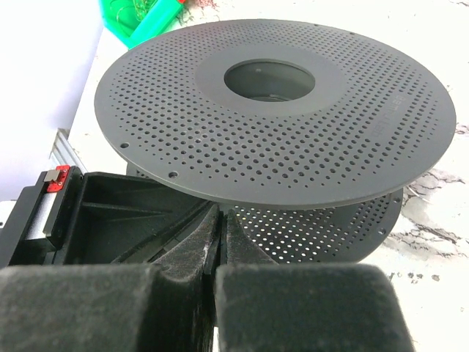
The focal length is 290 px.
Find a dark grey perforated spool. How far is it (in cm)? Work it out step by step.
Pixel: (374, 124)
Endpoints: (95, 102), (454, 127)
Size in the image = sqrt((454 - 95)**2 + (127 - 102)**2) = 360 px
Real size ~ 18.1 cm
Depth = focal length * real size / size in the image = 290 * 18.1 / 360 = 14.6 cm
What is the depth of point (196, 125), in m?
0.135
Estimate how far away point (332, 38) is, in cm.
21.2
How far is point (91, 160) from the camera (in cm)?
63.6
